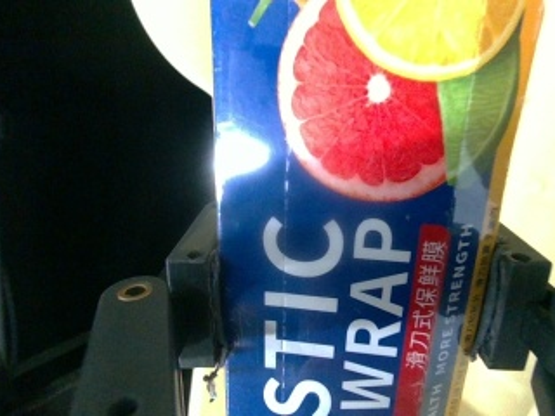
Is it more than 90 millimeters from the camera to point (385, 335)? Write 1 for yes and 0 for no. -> 0
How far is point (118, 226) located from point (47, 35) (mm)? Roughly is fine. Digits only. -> 383
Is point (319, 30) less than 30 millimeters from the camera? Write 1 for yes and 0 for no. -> 0
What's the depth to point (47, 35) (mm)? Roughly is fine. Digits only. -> 714
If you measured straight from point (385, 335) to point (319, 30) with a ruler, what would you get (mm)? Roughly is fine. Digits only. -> 53
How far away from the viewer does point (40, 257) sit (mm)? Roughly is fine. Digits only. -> 768
